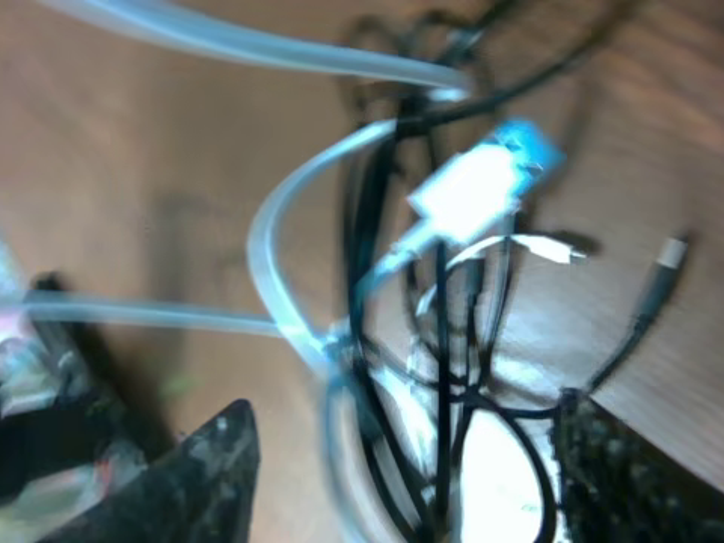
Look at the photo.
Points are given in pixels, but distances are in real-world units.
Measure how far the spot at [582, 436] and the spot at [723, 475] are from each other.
163 mm
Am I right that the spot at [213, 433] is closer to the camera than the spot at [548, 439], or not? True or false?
True
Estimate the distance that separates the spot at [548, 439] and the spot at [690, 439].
61 mm
